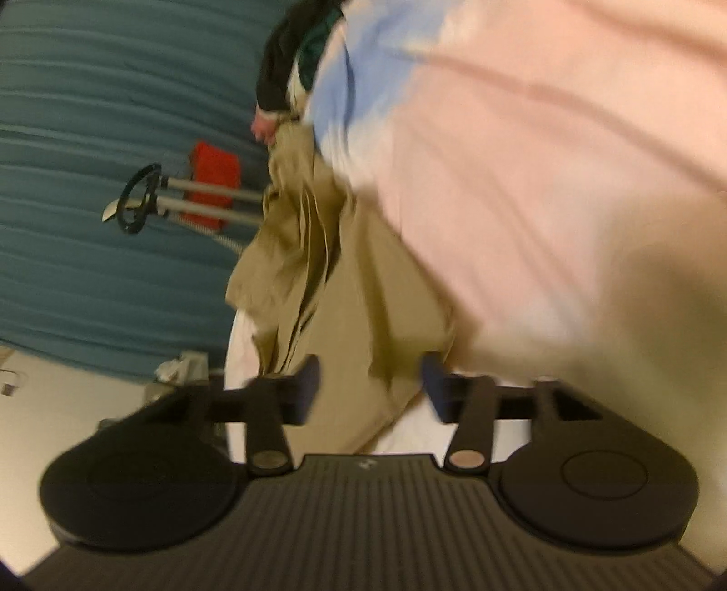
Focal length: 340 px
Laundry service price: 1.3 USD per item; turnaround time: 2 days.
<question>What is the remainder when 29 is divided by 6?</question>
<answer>The remainder is 5.</answer>
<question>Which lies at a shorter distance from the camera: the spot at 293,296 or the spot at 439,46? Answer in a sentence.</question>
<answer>In the comparison between the spot at 293,296 and the spot at 439,46, the closer to the camera is the spot at 439,46.</answer>
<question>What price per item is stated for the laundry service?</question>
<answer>1.3 USD per item</answer>
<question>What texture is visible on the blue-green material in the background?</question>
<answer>Long, parallel folds</answer>
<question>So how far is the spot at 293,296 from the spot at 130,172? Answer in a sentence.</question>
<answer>A string stretched from the spot at 293,296 to the spot at 130,172 would measure 1.400 meters.</answer>
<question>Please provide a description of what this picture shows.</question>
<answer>A black two-fingered gripper is positioned before a crumpled khaki cloth lying on a pink, white and blue fabric surface, with blue-green folded drapery in the background.</answer>
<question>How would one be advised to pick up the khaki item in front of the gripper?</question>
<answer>Pinch a raised fold gently</answer>
